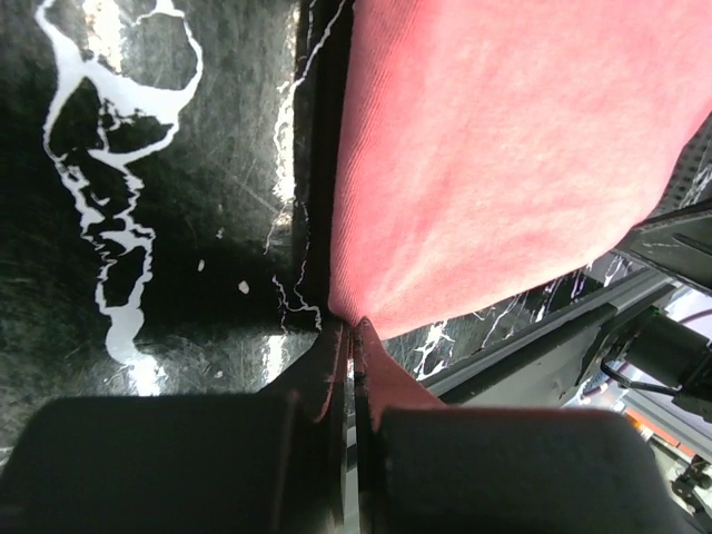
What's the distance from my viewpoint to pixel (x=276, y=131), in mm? around 102 millimetres
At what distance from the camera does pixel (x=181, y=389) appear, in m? around 0.123 metres
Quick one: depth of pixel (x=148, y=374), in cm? around 11.3 centimetres
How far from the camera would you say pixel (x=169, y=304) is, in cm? around 10.7 centimetres
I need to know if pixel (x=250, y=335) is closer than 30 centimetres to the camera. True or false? true
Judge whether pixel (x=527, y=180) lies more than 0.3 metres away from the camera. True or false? false
